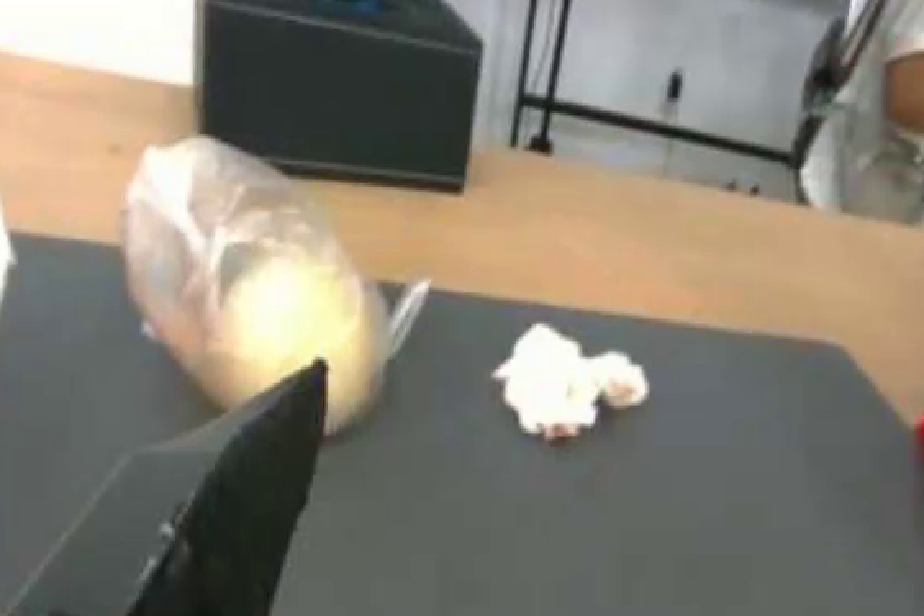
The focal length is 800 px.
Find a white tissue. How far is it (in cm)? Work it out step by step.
Location: (554, 387)
Opposite edges: (543, 324), (592, 424)
Size in the image = √((592 - 543)² + (424 - 324)²) = 111 px
Actual size ≈ 6.4 cm
Distance = focal length · actual size / size in the image = 800 · 6.4 / 111 = 46.1 cm
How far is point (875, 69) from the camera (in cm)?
217.7
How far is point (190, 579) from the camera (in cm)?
8.9
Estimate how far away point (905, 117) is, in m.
2.026
